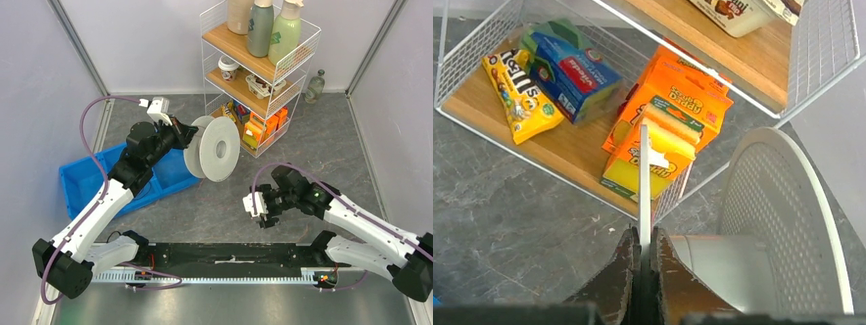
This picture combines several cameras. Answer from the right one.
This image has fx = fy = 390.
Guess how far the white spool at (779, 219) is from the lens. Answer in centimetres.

Somewhere near 17 cm.

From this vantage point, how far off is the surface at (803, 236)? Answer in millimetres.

I'd estimate 144 mm.

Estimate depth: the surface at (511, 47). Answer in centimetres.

I'd say 51 cm.

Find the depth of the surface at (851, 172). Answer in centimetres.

About 76 cm from the camera.

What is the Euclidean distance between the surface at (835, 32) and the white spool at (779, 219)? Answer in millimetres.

About 242 mm.

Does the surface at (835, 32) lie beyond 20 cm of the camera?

yes

